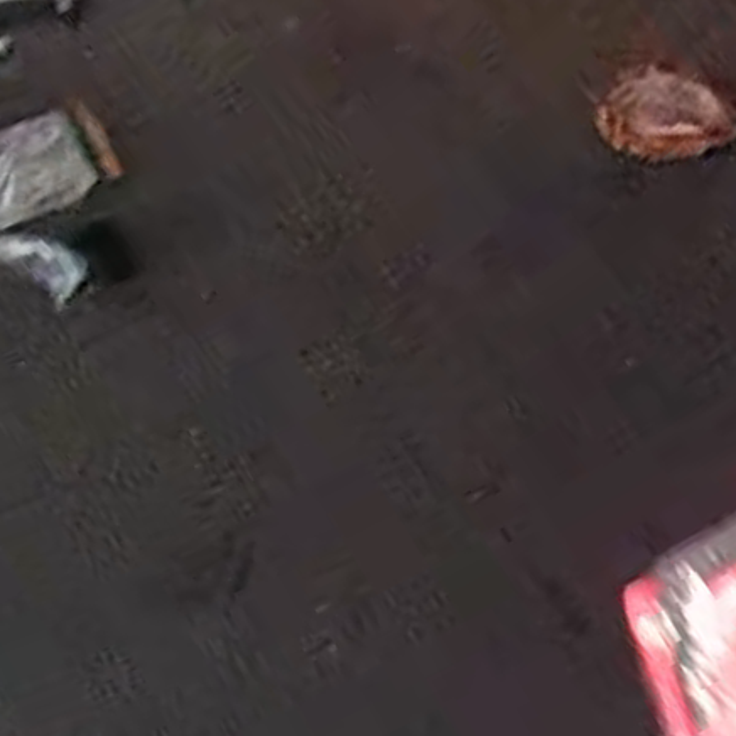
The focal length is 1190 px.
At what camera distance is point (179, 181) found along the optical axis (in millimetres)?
1541

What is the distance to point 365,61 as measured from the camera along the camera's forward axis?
5.746 ft

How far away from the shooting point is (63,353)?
144.2 cm

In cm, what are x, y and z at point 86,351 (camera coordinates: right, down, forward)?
(-35.0, -2.0, 145.9)

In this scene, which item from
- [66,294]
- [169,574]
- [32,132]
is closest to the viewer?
[66,294]

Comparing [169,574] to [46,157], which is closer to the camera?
[46,157]

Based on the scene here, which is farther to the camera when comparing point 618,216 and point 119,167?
point 618,216

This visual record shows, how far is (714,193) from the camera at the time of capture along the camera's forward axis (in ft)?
7.039

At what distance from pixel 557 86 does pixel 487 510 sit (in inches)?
29.34

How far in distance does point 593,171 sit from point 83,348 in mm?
921

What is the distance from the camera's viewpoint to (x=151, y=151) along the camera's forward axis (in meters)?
1.514

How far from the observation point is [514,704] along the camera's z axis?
4.153 ft

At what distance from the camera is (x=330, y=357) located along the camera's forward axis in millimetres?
1784

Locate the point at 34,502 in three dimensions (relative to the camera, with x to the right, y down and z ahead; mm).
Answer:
(-433, 174, 1505)

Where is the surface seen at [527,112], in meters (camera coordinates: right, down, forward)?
(0.247, -0.400, 1.924)

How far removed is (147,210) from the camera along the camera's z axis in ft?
4.926

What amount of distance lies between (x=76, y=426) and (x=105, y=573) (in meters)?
0.206

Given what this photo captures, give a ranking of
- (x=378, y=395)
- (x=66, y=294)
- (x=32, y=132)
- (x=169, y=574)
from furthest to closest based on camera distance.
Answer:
(x=378, y=395), (x=169, y=574), (x=32, y=132), (x=66, y=294)

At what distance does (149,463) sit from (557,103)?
881mm

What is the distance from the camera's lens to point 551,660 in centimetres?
131.7

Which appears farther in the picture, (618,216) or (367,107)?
(618,216)

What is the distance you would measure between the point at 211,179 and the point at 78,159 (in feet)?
0.665

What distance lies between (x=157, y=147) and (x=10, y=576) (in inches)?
23.09
